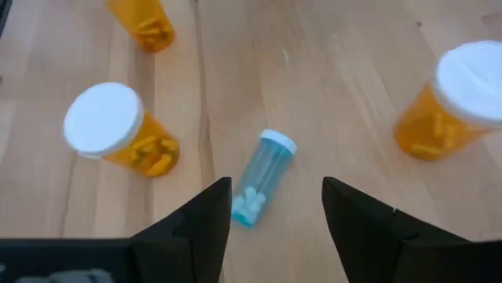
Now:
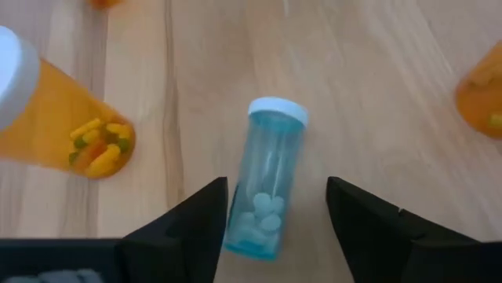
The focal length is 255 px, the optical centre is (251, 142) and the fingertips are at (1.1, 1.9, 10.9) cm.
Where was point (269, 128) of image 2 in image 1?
[271, 149]
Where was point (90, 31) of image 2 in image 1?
[140, 70]
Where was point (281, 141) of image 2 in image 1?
[276, 159]
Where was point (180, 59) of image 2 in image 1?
[210, 95]
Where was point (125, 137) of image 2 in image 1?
[174, 150]
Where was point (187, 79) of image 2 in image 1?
[216, 110]
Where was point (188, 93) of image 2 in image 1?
[217, 120]
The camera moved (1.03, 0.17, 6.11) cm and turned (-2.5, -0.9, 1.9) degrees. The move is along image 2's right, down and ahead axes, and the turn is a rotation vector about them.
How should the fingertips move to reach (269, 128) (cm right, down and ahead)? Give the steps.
In image 1: (271, 149)
Lens distortion: small
Without the rotation = (271, 149) rotated by (2.5, 0.9, -1.9) degrees = (275, 137)
Shift in y = 137 - 128 = 9 px, too small to triangulate
Depth by eye: about 10.2 cm
Right of the camera = (x - centre x) * depth / focal length = (269 - 251) * 10.2 / 255 = 0.7 cm
Down from the camera = (y - centre y) * depth / focal length = (128 - 142) * 10.2 / 255 = -0.6 cm
Offset = (right, down, depth) - fingertips = (0.7, -0.6, 10.2) - (1.1, 1.9, 10.9) = (-0.4, -2.5, -0.7) cm
If I closed now, would that point be between the fingertips? no
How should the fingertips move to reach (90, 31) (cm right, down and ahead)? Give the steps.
In image 1: (140, 70)
Lens distortion: small
Without the rotation = (140, 70) rotated by (2.5, 0.9, -1.9) degrees = (141, 62)
Shift in x = 141 - 90 = 51 px
Pixels from centre = 141 - 251 = -110 px
Depth = (focal length * move right - pixels from centre * move ahead) / shift = (255 * 1.03 - (-110) * 6.11) / 51 = (262.65 - (-672.1)) / 51 = 934.75 / 51 = 18.3 cm
Right of the camera: about -11.7 cm
Down from the camera: about -8.1 cm
Offset = (right, down, depth) - fingertips = (-11.7, -8.1, 18.3) - (1.1, 1.9, 10.9) = (-12.8, -10.0, 7.4) cm
If I closed now, would that point be between the fingertips? no
